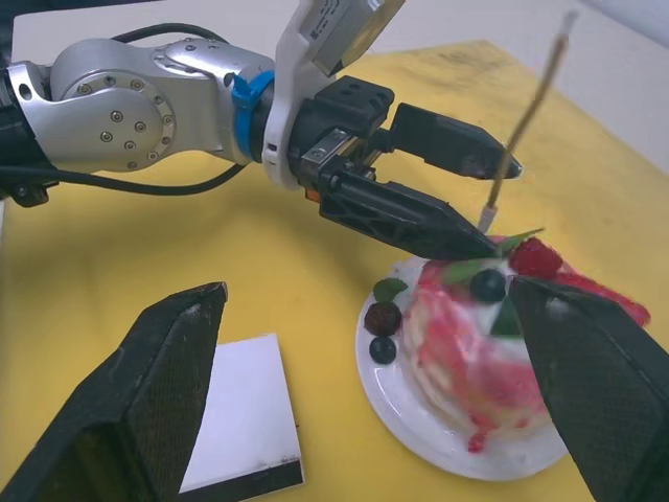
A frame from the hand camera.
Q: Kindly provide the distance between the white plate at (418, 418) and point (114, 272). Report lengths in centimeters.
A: 19.9 centimeters
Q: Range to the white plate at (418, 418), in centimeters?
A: 20.3 centimeters
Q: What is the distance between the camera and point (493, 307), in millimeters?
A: 167 millimeters
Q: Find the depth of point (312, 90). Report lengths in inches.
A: 7.9 inches
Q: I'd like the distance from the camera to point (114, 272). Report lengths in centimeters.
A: 25.6 centimeters
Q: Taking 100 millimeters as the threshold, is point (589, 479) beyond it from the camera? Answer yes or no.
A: no
